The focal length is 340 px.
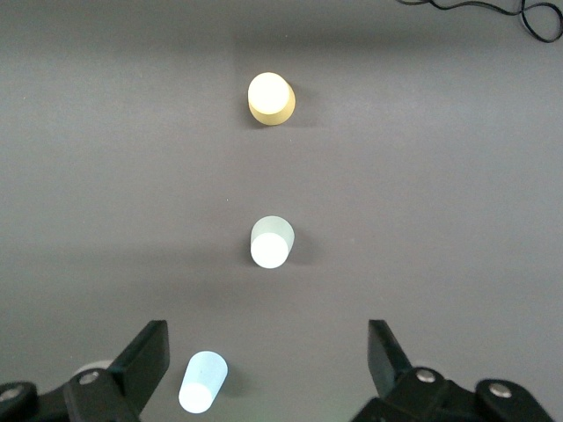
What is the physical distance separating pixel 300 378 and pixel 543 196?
54.1 centimetres

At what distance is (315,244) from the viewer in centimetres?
59.9

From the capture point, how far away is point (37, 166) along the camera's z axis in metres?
0.584

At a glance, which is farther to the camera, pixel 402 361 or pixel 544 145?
pixel 544 145

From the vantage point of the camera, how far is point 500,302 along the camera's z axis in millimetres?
611

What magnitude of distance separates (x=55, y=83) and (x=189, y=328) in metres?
0.481

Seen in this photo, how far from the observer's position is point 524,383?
63.9 cm

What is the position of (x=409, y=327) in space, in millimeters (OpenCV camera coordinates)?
(231, 212, 623)

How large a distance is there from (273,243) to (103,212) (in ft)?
1.048

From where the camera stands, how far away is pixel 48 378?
659 millimetres

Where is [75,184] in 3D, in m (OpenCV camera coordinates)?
(-0.364, -0.049, 0.589)

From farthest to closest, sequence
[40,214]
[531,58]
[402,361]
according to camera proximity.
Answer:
[40,214]
[531,58]
[402,361]

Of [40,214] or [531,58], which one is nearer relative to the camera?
[531,58]

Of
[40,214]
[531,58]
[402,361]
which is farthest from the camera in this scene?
[40,214]

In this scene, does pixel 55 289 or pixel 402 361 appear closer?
pixel 402 361

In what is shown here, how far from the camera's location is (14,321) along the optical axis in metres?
0.638

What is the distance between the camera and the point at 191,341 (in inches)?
25.13

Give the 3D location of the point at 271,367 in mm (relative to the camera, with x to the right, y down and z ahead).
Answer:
(-24, 296, 645)

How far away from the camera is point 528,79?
541 millimetres

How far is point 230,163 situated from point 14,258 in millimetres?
437

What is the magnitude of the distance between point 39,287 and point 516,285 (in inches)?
34.29

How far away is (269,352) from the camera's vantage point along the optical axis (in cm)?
63.9

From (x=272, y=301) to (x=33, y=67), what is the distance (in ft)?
1.851
